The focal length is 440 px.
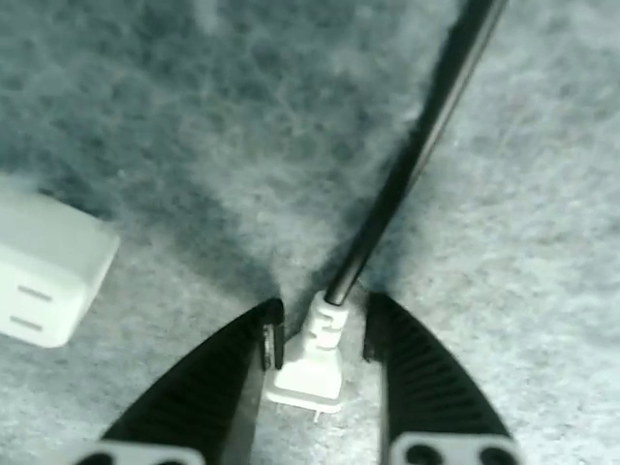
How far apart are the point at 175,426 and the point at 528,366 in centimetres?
9.8

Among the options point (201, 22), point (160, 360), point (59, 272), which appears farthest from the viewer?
point (160, 360)

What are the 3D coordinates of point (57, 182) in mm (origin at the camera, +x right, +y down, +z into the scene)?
(-56, -11, 94)

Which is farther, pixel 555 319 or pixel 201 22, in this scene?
pixel 555 319

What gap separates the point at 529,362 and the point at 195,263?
0.319ft

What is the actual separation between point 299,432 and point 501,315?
0.292 feet

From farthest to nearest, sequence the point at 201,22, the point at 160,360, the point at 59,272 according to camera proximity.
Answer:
the point at 160,360 > the point at 59,272 > the point at 201,22

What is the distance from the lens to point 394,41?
7.1cm

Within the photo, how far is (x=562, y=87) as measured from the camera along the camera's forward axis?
7.5 cm

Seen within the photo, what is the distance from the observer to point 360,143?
0.273 feet

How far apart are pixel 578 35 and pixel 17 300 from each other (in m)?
0.119

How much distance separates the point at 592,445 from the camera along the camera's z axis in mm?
156

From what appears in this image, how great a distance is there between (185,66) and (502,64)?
0.054 meters

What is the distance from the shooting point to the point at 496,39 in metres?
0.070

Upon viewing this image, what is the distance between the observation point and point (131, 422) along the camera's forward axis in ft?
0.266

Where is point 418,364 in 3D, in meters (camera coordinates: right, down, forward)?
(0.021, 0.029, 0.096)

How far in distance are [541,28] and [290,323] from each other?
0.281ft

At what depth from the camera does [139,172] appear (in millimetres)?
91

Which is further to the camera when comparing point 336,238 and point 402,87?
point 336,238

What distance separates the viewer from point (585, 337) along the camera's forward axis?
0.383 ft

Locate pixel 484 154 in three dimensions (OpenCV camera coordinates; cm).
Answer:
(3.1, -1.5, 8.3)

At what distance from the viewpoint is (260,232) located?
0.327 ft

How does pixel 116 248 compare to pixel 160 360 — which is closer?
pixel 116 248
